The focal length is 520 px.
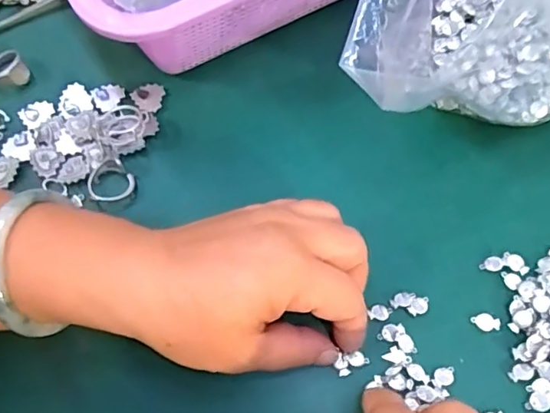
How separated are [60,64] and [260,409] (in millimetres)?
246

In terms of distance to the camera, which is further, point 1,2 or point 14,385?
point 1,2

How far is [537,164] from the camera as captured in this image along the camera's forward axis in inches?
12.04

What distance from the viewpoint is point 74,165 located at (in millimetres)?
304

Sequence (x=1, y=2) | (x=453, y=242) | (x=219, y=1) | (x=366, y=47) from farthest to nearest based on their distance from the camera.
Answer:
(x=1, y=2) > (x=453, y=242) > (x=219, y=1) > (x=366, y=47)

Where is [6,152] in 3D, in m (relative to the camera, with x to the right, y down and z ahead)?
(-0.158, -0.032, 0.304)

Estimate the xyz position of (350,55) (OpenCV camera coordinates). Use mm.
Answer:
(31, -63, 219)

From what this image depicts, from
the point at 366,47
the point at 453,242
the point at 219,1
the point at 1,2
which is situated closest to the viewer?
the point at 366,47

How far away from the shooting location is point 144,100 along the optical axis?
1.039 feet

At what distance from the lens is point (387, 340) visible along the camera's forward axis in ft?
0.876

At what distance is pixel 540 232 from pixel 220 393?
7.55 inches

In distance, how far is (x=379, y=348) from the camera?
0.266 metres

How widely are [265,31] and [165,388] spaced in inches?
8.68

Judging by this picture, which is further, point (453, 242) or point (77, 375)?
point (453, 242)

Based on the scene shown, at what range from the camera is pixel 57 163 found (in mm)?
304

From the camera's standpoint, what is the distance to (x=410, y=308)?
272mm

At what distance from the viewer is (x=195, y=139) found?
0.315 meters

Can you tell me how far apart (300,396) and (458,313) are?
9.2cm

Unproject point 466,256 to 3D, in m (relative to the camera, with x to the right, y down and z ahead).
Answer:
(0.104, 0.027, 0.287)

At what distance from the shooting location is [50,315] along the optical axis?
226mm

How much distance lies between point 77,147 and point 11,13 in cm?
12.0

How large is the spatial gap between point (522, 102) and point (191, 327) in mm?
205

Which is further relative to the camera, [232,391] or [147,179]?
[147,179]
